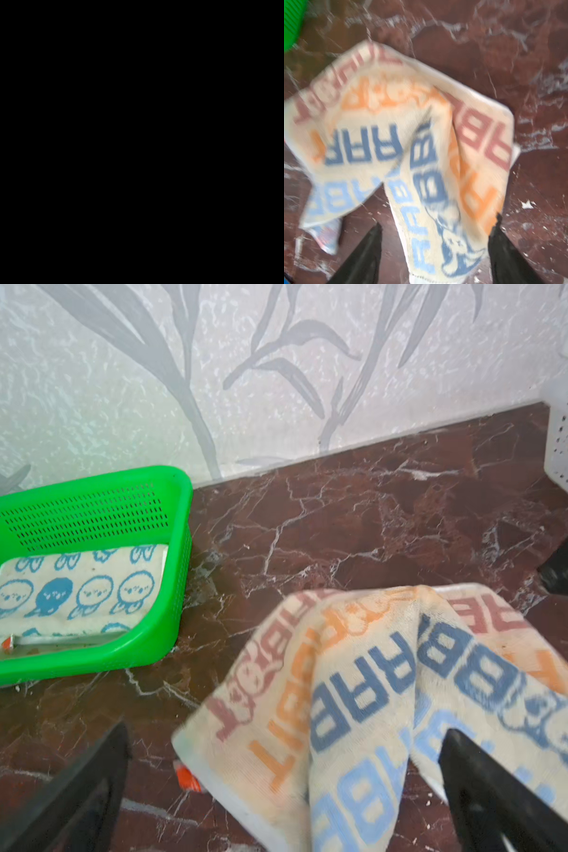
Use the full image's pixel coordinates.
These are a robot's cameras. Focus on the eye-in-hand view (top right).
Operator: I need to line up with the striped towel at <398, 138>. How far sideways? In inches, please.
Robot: 1.5 inches left
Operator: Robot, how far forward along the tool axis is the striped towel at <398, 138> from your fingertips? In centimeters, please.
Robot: ~12.4 centimeters
